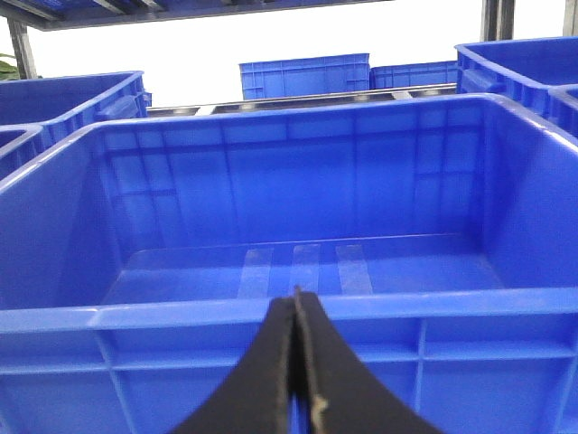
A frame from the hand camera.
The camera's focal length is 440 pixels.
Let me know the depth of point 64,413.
22.0 cm
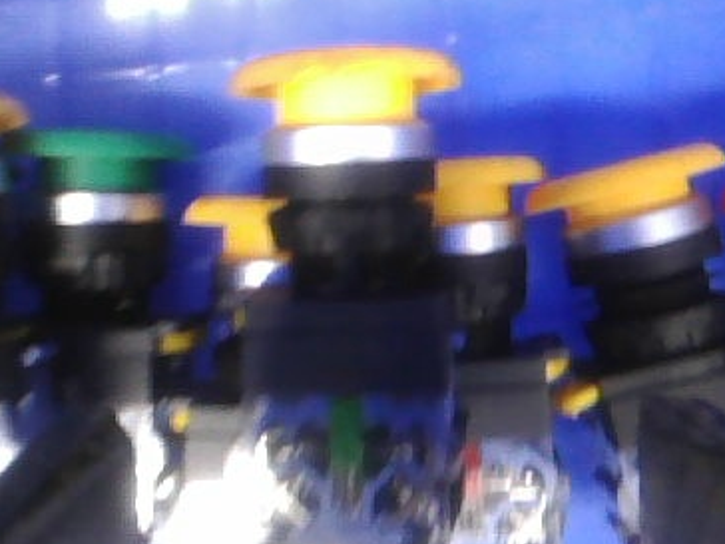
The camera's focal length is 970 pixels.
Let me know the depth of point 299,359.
15.5 cm
